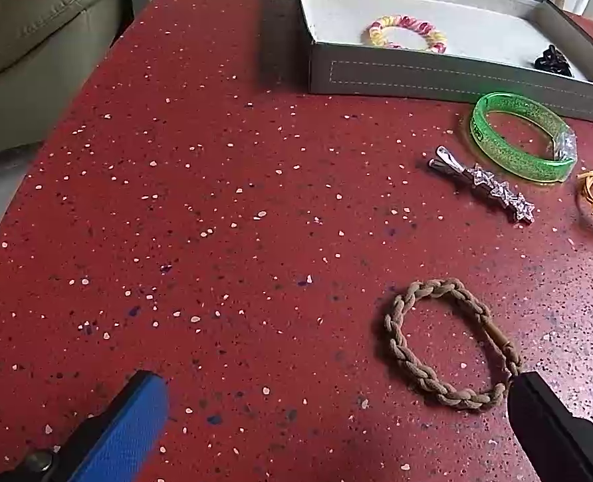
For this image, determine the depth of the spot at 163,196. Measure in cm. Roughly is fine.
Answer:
20 cm
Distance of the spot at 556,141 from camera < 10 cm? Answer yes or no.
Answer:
no
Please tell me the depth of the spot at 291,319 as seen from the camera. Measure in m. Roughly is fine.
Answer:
0.16 m
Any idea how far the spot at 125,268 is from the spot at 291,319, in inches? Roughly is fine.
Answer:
3 in
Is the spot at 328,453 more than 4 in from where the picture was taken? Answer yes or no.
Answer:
yes
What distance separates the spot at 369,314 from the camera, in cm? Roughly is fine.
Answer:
16 cm
